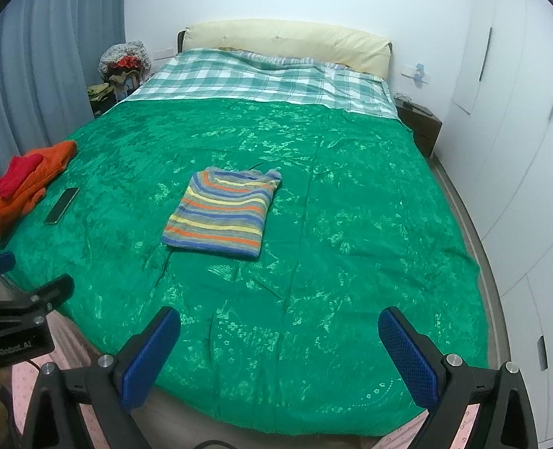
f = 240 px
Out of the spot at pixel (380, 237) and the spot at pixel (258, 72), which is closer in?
spot at pixel (380, 237)

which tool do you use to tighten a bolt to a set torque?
A torque wrench

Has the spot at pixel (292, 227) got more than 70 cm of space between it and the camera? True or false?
false

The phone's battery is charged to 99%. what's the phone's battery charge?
99%

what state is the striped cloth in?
Folded

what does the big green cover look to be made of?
Thin plastic sheeting

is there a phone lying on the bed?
Yes, there's a dark phone near the left edge of the bed.

